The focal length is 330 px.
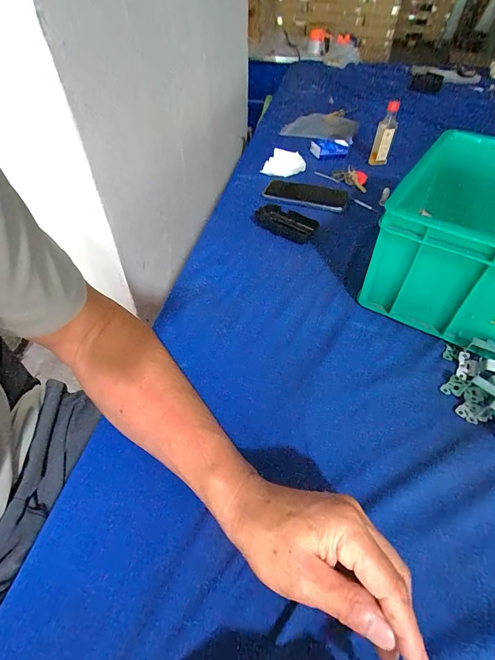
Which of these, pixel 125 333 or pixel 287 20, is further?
pixel 287 20

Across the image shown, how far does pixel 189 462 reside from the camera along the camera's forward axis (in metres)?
0.272

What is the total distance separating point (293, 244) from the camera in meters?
0.560

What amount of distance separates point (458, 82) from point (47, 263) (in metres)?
1.317

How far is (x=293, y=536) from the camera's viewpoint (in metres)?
0.215

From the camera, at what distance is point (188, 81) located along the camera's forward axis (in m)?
1.134

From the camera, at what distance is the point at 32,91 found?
1.878 feet

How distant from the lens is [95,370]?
31.4 centimetres

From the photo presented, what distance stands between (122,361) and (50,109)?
1.816ft

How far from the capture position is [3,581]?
0.320 m

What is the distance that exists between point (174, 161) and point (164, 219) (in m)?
0.203

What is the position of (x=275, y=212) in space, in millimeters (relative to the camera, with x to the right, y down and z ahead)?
(50, -209, 594)

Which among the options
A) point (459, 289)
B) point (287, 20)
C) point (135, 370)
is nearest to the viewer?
point (135, 370)

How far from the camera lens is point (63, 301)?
0.275 metres

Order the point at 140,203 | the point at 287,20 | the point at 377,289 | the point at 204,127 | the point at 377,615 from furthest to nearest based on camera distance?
the point at 287,20 > the point at 204,127 > the point at 140,203 > the point at 377,289 > the point at 377,615

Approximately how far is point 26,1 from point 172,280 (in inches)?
29.84

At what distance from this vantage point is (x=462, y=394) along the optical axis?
37.0 cm

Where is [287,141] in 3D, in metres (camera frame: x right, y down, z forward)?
(0.110, -0.512, 0.910)

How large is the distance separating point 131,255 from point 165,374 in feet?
2.328

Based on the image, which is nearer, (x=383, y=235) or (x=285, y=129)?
(x=383, y=235)

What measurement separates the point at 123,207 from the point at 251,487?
0.787 meters

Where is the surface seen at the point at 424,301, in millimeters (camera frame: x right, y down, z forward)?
(214, -35, 403)

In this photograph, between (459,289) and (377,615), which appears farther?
(459,289)
